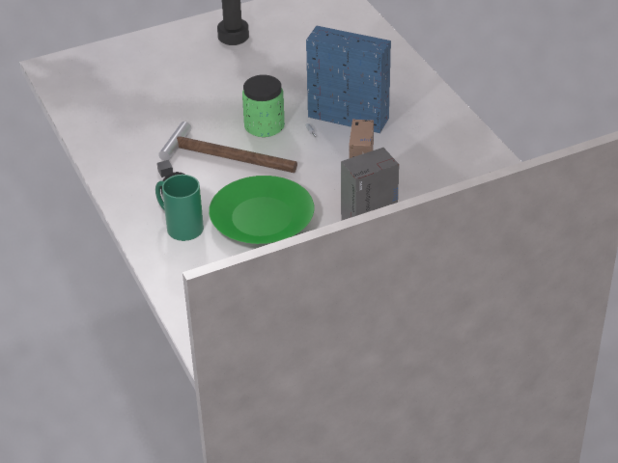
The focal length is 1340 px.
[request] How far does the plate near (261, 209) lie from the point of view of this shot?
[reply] 2.71 meters
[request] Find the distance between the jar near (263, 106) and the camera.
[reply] 2.83 meters
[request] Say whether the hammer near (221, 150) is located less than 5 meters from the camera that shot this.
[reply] Yes
